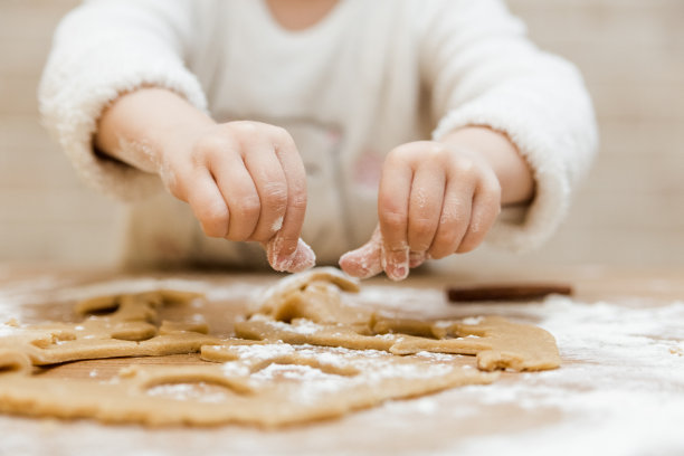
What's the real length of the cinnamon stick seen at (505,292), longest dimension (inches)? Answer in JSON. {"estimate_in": 2.7}
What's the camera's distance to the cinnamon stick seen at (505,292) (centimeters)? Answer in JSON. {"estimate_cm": 57.7}
